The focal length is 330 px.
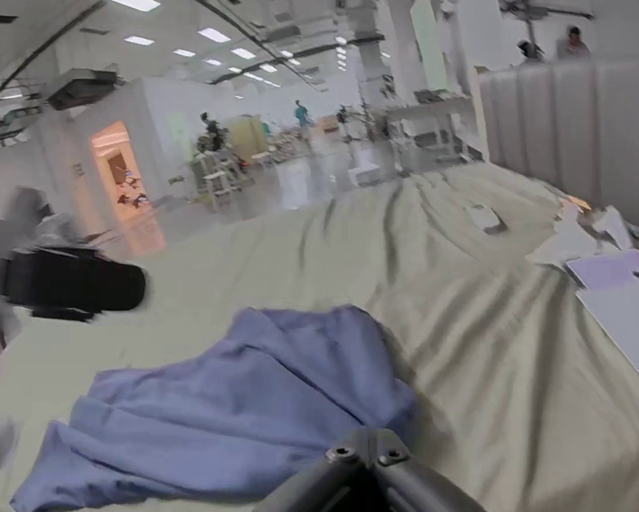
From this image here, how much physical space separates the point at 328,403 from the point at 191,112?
28.576 ft

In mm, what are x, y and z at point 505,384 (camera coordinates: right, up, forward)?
(196, -135, 298)

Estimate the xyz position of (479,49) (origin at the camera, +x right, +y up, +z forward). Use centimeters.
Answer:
(144.9, 204.8, 259.5)

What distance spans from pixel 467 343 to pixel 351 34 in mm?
8330

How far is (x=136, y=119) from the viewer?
21.291 feet

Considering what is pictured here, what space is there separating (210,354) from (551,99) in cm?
93.7

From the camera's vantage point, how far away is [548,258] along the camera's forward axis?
0.47 metres

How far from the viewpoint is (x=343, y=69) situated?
23.322 feet

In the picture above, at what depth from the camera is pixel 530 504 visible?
7.01 inches

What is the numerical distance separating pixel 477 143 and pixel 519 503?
4018 mm

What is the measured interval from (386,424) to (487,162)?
1.17 m

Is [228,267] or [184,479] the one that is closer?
[184,479]

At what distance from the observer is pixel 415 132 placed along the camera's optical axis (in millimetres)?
5360

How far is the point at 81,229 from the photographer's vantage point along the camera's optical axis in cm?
648.5

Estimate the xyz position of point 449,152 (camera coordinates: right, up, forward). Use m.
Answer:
(1.702, 1.435, 4.141)

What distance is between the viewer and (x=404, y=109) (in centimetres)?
321.7

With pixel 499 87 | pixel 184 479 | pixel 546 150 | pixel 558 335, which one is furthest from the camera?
pixel 499 87

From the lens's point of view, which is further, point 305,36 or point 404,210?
point 305,36

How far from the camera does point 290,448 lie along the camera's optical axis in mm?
280

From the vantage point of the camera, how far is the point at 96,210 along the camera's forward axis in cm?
692.1

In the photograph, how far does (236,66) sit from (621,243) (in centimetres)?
855.5

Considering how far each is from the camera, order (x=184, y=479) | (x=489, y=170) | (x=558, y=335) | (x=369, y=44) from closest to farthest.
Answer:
(x=184, y=479) < (x=558, y=335) < (x=489, y=170) < (x=369, y=44)

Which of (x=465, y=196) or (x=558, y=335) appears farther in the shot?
(x=465, y=196)
